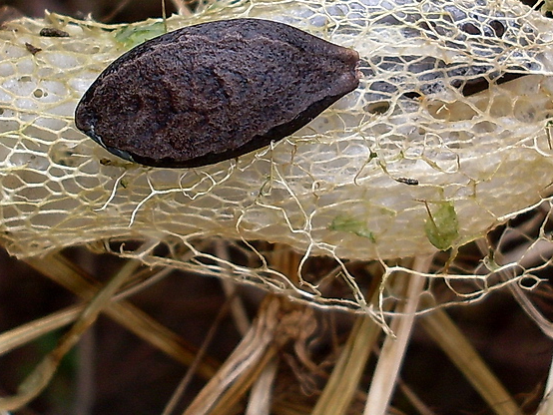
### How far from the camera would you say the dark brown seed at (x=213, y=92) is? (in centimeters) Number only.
7.1

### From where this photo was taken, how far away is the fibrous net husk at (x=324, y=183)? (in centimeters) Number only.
7.6

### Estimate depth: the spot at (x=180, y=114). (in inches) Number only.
2.8

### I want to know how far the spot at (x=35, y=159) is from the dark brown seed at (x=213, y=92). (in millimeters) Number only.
14

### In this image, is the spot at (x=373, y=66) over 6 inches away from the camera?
nope

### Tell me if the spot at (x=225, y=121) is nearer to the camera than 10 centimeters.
yep

